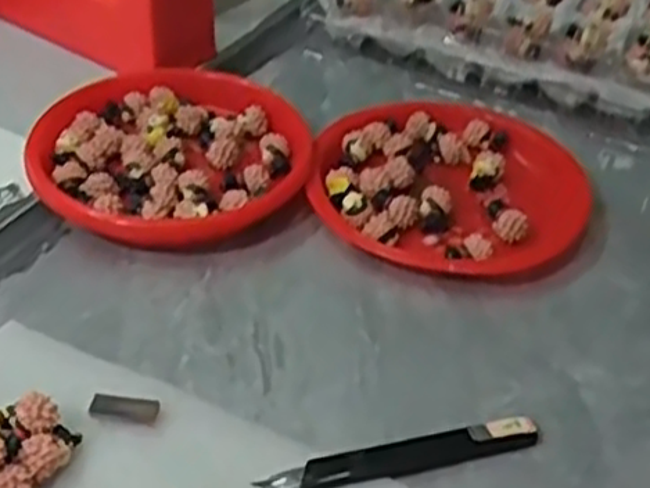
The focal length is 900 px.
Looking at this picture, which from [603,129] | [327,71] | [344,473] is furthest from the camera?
[327,71]

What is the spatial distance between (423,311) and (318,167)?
0.457 feet

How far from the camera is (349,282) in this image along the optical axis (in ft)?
1.800

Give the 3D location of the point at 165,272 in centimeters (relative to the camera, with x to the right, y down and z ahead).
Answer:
(-9.7, 1.7, 54.7)

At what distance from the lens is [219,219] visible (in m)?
0.555

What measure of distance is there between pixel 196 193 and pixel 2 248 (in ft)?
0.408

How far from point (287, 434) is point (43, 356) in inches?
5.58

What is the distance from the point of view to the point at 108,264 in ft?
1.808

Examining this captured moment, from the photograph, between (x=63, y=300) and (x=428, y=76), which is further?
(x=428, y=76)

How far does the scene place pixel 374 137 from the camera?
0.656 metres

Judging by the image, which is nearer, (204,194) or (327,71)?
(204,194)

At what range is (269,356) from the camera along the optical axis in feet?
1.627

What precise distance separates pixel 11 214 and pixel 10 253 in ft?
0.130

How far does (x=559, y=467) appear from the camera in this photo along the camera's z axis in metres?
0.444

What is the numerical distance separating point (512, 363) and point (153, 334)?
0.201m

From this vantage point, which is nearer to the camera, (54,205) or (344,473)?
(344,473)

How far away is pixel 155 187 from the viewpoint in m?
0.574

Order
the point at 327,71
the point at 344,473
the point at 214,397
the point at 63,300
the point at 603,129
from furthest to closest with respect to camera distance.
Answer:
the point at 327,71 > the point at 603,129 > the point at 63,300 > the point at 214,397 > the point at 344,473

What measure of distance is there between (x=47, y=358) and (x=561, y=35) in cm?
48.4

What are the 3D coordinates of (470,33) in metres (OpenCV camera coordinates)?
(0.121, -0.174, 0.746)

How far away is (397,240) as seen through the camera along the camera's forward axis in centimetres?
57.0

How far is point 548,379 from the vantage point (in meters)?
0.486

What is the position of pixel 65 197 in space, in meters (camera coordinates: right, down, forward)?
(-0.160, -0.029, 0.557)
